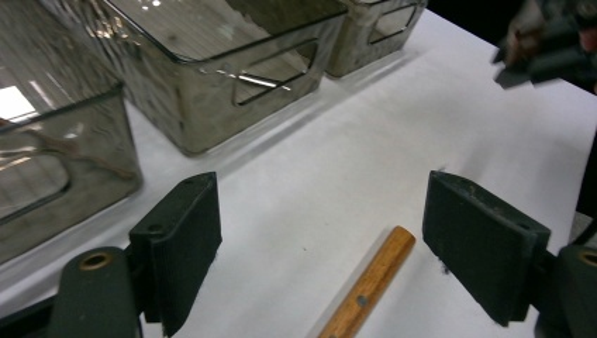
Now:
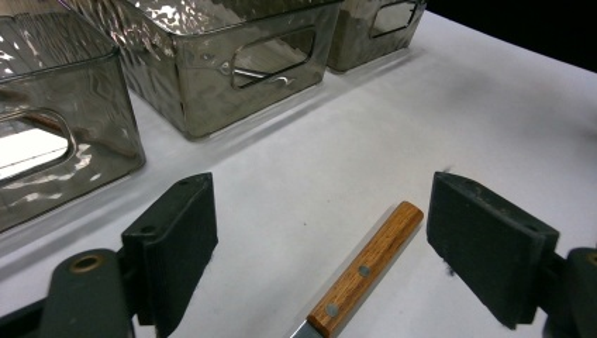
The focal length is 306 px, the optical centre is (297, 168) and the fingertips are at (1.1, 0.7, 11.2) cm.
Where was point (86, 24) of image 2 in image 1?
[93, 58]
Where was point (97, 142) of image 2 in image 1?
[97, 171]
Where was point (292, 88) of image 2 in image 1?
[289, 97]
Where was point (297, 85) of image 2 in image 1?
[295, 94]
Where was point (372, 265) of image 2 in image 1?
[369, 294]
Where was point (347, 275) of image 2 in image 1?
[344, 305]
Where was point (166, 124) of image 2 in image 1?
[161, 136]
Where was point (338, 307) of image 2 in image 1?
out of view
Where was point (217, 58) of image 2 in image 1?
[220, 79]
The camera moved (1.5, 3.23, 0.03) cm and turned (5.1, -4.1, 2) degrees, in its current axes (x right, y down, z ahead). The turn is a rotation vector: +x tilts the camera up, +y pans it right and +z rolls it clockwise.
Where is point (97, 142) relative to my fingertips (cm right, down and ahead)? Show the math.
In image 1: (97, 171)
Lens distortion: small
Corrected for the turn = (97, 171) rotated by (-5.1, 4.1, -2) degrees = (127, 204)
Shift in y = 204 - 142 = 62 px
Pixels from centre = 204 - 168 = 36 px
Depth = (focal length × move down - pixels from centre × move ahead) / shift = (306 × 3.23 - 36 × 0.03) / 62 = (988.38 - 1.08) / 62 = 987.3 / 62 = 15.9 cm
Right of the camera = (x - centre x) × depth / focal length = (97 - 297) × 15.9 / 306 = -10.4 cm
Down from the camera = (y - centre y) × depth / focal length = (142 - 168) × 15.9 / 306 = -1.4 cm
Offset = (right, down, depth) - fingertips = (-10.4, -1.4, 15.9) - (1.1, 0.7, 11.2) = (-11.5, -2.1, 4.7) cm
Between the fingers? no
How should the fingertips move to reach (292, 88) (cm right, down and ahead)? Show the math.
In image 1: (289, 97)
Lens distortion: small
Corrected for the turn = (289, 97) rotated by (-5.1, 4.1, -2) degrees = (309, 125)
Shift in y = 125 - 88 = 37 px
Pixels from centre = 125 - 168 = -43 px
Depth = (focal length × move down - pixels from centre × move ahead) / shift = (306 × 3.23 - (-43) × 0.03) / 37 = (988.38 - (-1.29)) / 37 = 989.67 / 37 = 26.7 cm
Right of the camera = (x - centre x) × depth / focal length = (292 - 297) × 26.7 / 306 = -0.4 cm
Down from the camera = (y - centre y) × depth / focal length = (88 - 168) × 26.7 / 306 = -7.0 cm
Offset = (right, down, depth) - fingertips = (-0.4, -7.0, 26.7) - (1.1, 0.7, 11.2) = (-1.5, -7.7, 15.5) cm
Between the fingers? no
